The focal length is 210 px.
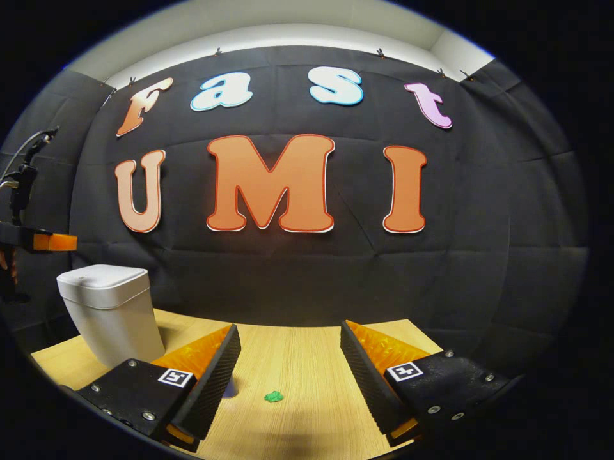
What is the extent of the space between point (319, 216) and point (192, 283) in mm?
494

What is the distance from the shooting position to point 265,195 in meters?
0.566

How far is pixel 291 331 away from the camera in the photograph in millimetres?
625

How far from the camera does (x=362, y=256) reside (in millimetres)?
619

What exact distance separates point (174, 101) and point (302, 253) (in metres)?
0.801

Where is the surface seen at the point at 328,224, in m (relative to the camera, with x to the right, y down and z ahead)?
(0.063, -0.018, 0.592)

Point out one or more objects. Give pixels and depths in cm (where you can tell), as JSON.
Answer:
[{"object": "crumpled paper", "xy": [273, 397]}, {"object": "desktop", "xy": [307, 358], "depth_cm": 47.5}, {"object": "garbage bin", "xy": [112, 312]}]

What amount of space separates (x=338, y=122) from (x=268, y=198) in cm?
35.3

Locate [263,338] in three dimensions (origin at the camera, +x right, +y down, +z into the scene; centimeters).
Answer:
(-13.3, 40.1, 56.8)

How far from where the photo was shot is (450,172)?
61.3 cm

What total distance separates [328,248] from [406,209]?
29.6 centimetres

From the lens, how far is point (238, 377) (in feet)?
1.182

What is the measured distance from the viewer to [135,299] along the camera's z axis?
0.304 meters

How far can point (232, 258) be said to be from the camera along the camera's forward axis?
0.590m

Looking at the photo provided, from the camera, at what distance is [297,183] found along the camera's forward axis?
1.866ft

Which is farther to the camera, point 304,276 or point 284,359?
point 304,276
